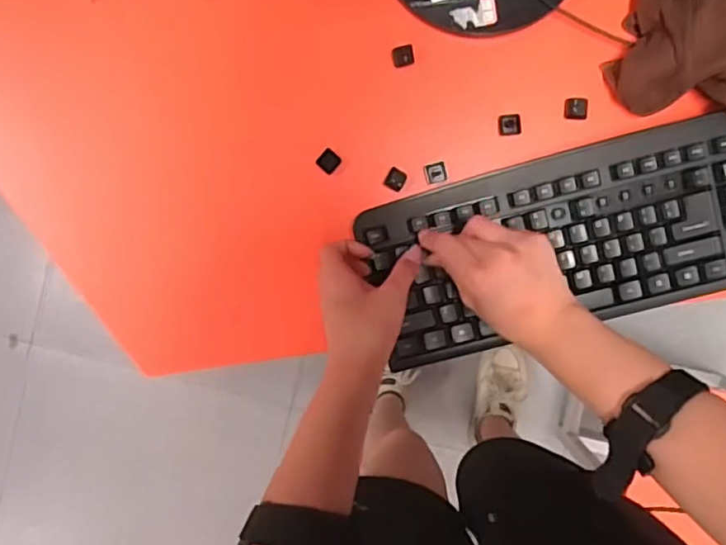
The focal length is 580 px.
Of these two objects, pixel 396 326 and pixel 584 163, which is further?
pixel 584 163

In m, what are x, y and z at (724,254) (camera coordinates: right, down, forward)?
(0.301, -0.015, 0.478)

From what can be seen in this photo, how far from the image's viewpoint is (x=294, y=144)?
0.563m

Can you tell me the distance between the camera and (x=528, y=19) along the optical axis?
19.33 inches

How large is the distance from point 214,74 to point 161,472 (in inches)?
42.62

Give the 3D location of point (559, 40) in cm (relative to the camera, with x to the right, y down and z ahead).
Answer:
(16.9, -19.8, 49.2)

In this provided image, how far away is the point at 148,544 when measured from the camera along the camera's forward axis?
4.487 feet

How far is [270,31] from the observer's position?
530 mm

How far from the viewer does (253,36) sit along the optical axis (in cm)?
53.1

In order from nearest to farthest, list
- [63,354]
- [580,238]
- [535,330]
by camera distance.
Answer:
[535,330] → [580,238] → [63,354]

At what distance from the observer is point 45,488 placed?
140.3 centimetres

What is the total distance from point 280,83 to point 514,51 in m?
0.214

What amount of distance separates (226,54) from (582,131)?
327 millimetres

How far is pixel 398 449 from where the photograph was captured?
748 mm

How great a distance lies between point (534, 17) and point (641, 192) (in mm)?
174

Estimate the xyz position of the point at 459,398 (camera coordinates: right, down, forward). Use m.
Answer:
(0.227, 0.294, 1.352)

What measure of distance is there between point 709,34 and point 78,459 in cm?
147.9

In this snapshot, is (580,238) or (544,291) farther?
(580,238)

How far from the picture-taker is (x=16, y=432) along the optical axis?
55.21 inches

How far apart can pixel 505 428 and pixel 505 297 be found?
87.8 cm

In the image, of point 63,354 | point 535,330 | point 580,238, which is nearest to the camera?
point 535,330

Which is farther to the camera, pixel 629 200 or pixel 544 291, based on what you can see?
pixel 629 200

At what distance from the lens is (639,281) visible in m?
0.480
